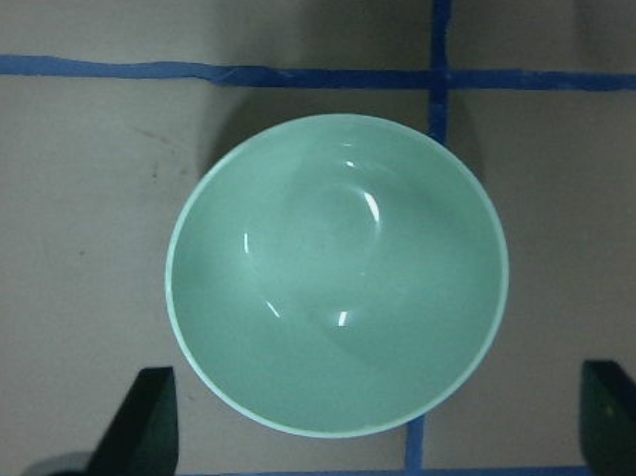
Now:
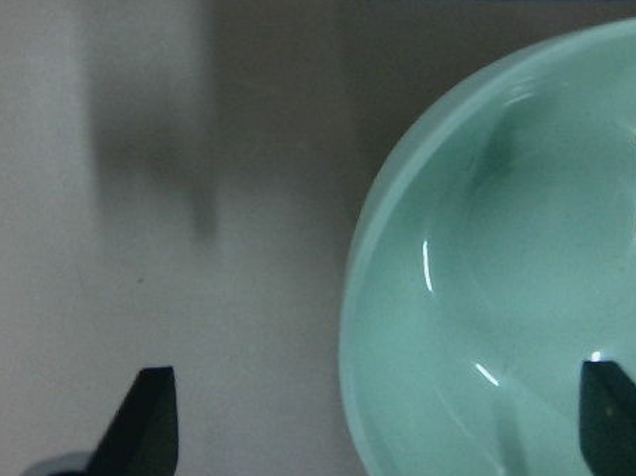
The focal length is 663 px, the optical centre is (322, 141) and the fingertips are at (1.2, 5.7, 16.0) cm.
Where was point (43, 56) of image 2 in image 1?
[26, 116]
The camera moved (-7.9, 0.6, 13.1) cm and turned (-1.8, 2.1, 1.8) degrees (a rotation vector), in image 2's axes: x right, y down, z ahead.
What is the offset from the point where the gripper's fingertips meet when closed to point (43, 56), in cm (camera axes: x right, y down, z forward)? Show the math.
Match in image 1: (26, 116)
Lens distortion: small
Corrected for the turn = (26, 116) rotated by (1.8, -2.1, -1.8) degrees = (-5, 104)
Disparity in x = -5 - 43 = -48 px
Pixels from centre = -5 - 322 = -327 px
Depth = (focal length * move right - pixels from centre * move ahead) / disparity = (663 * (-7.9) - (-327) * 13.1) / (-48) = (-5237.7 - (-4283.7)) / (-48) = -954 / (-48) = 19.9 cm
Right of the camera = (x - centre x) * depth / focal length = (43 - 322) * 19.9 / 663 = -8.4 cm
Down from the camera = (y - centre y) * depth / focal length = (56 - 141) * 19.9 / 663 = -2.6 cm
Offset = (right, down, depth) - fingertips = (-8.4, -2.6, 19.9) - (1.2, 5.7, 16.0) = (-9.6, -8.3, 3.9) cm
Between the fingers? no
